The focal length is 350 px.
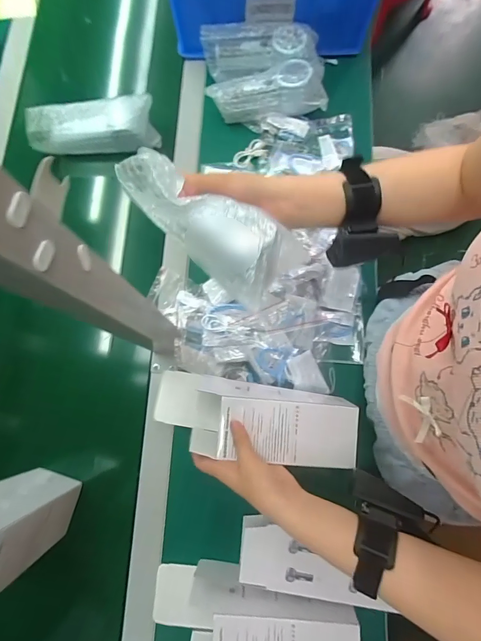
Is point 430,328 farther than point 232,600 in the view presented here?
No

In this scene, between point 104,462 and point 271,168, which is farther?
point 104,462

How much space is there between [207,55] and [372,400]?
23.98 inches

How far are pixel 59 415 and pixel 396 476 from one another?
64.1 cm

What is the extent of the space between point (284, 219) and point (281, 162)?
27.6cm

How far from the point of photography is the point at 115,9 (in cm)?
113.2

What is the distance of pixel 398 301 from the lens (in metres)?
0.439

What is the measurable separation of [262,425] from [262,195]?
9.93 inches

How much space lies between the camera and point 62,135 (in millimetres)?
545

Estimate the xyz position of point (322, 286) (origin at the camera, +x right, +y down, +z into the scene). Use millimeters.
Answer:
(123, -51, 521)

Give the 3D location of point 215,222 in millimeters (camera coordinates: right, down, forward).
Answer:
(-21, -83, 293)

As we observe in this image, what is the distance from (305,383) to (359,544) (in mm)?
205

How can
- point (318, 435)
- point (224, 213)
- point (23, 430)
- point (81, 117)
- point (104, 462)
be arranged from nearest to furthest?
point (224, 213)
point (318, 435)
point (81, 117)
point (23, 430)
point (104, 462)

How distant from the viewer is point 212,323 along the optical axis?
508mm

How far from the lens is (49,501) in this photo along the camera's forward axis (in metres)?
0.420

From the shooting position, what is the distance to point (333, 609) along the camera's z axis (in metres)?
0.399

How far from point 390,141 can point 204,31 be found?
1.844m

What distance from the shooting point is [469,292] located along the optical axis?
8.71 inches

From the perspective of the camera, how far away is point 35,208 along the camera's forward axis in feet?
0.562

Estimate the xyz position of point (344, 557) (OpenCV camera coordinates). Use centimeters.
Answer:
(9.6, 21.8, 32.3)

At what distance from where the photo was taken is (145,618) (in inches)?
27.89

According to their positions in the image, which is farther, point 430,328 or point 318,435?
point 318,435

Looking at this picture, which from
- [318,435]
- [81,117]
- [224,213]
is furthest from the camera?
[81,117]
